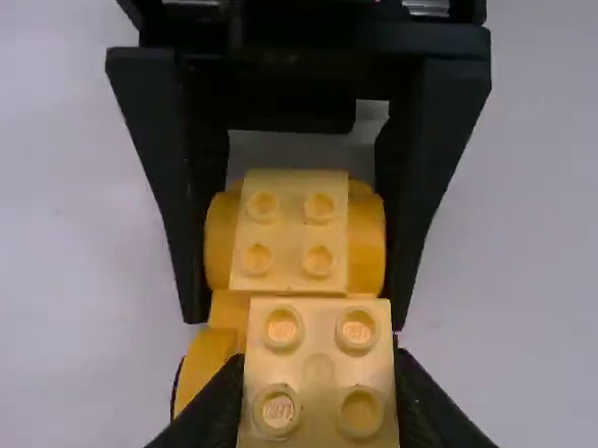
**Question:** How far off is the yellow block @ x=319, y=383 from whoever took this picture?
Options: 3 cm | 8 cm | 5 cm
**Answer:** 8 cm

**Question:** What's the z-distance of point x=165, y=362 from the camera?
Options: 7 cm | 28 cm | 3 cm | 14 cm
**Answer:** 14 cm

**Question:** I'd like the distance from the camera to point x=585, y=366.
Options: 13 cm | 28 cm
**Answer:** 13 cm

